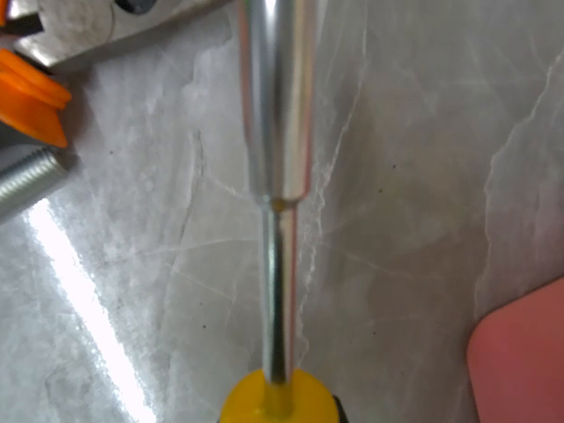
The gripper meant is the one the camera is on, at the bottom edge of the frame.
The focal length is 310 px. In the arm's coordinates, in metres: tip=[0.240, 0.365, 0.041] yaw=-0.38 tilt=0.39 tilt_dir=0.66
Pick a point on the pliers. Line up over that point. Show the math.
Pliers: at (75, 17)
Where the gripper would land: (252, 367)
Offset right in the image: about -0.050 m
Offset up in the image: about 0.108 m
Image right, in the arm's axes = (cos(yaw), sin(yaw)) = (cos(-0.38), sin(-0.38)) = (0.929, -0.371)
Image up, in the arm's axes = (-sin(yaw), cos(yaw)) = (0.371, 0.929)
Move = offset right * image right + offset up * image up = -0.050 * (0.929, -0.371) + 0.108 * (0.371, 0.929) = (-0.006, 0.119) m
Goal = tip + move = (0.240, 0.365) + (-0.006, 0.119) = (0.234, 0.484) m
Distance to move = sqrt((-0.006)^2 + 0.119^2) = 0.119 m
Lined up before the move (within 0.02 m)? 0.119 >= 0.02, so no
